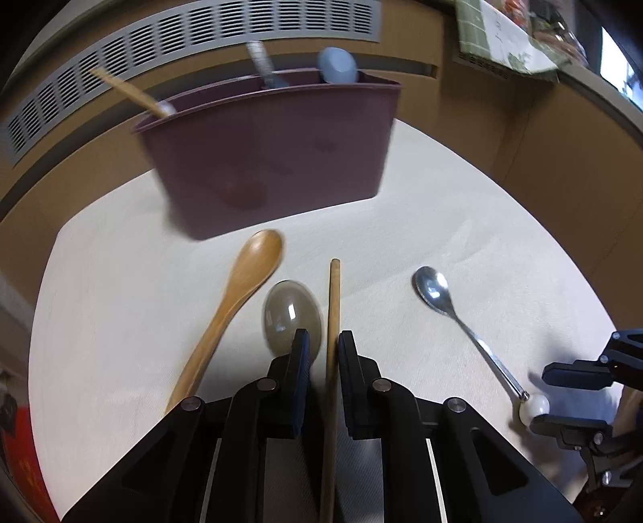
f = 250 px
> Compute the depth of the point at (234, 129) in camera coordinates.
about 12.0 cm
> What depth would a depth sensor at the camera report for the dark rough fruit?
I can't find the dark rough fruit in this picture.
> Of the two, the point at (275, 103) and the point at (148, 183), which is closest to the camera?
the point at (275, 103)
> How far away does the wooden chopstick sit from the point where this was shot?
about 14.5 cm
